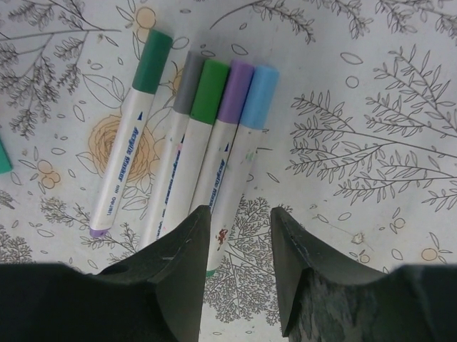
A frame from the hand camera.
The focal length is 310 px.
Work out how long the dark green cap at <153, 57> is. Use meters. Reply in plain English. Roughly 0.03 meters at its longest.
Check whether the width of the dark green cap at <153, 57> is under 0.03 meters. Yes
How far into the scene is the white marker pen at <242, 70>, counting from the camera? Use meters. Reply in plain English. I'd estimate 0.15 meters.
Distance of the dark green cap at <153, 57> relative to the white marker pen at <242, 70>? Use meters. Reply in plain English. Around 0.05 meters, point to point.
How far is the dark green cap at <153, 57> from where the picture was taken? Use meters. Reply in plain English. Somewhere near 0.15 meters.
